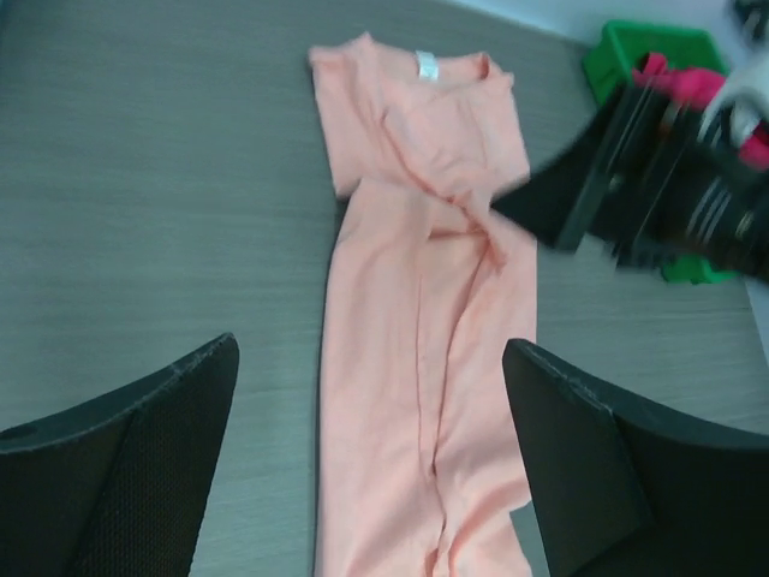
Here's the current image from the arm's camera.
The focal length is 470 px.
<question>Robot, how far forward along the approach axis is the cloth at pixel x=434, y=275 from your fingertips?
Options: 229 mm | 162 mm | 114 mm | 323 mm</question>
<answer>229 mm</answer>
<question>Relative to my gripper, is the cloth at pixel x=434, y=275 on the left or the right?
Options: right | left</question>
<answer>right</answer>
